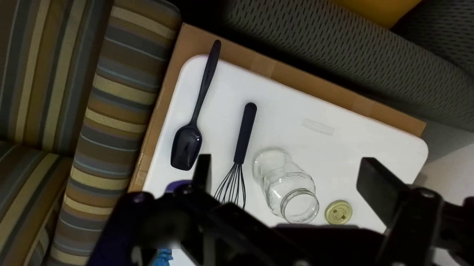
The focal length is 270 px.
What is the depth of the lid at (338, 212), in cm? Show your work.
Real size ≈ 6.7 cm
Edges: (324, 212), (351, 212)
Size in pixels = 351 − 324 = 27 px
Distance from the camera = focal length × real size ÷ size in pixels = 270 × 6.7 ÷ 27 = 67.0 cm
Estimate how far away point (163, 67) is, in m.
0.56
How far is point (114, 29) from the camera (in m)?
0.51
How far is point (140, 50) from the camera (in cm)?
52.7
